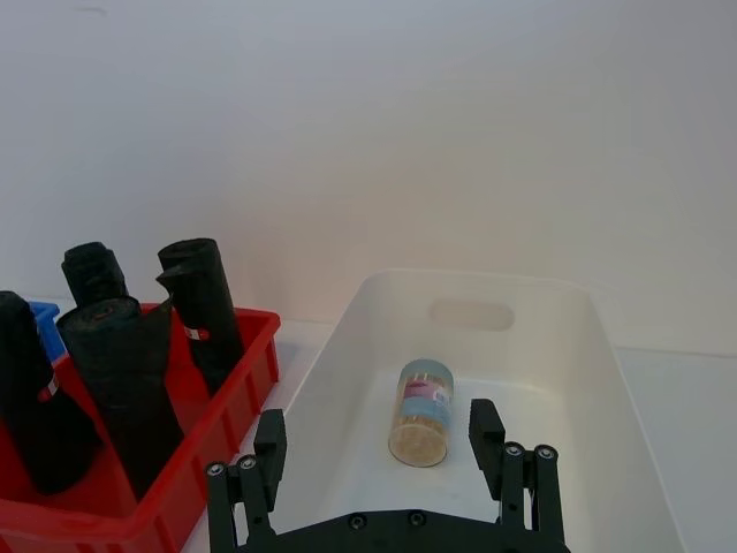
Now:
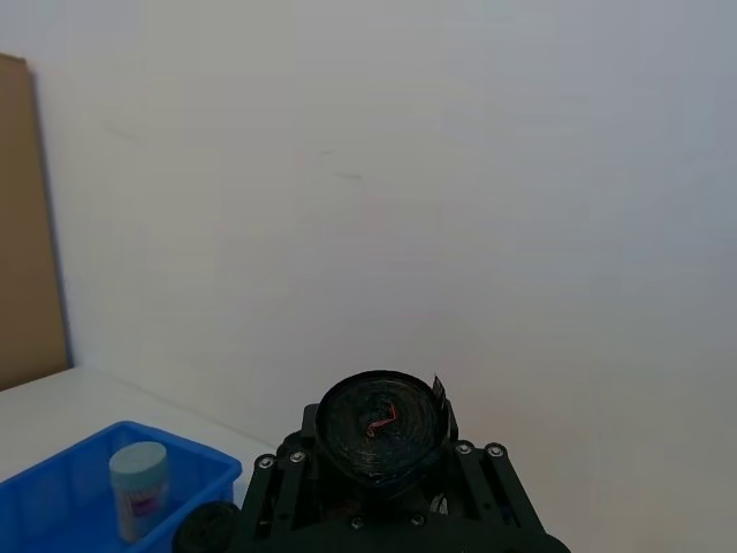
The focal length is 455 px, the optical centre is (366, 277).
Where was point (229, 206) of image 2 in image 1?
out of view
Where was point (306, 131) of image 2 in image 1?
out of view
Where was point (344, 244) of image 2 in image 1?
[104, 87]
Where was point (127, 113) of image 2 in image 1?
out of view
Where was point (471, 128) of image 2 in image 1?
out of view
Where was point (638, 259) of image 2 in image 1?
[339, 56]
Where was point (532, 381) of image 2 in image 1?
[289, 180]
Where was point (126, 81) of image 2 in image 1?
out of view
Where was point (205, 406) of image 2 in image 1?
[25, 284]
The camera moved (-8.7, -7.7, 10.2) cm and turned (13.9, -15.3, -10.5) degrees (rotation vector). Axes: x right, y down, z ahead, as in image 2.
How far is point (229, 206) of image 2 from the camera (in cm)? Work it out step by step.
In image 1: out of view, so can't triangulate
Depth ≈ 54.7 cm
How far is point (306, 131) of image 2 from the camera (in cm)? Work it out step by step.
In image 1: out of view, so can't triangulate
Depth ≈ 47.4 cm
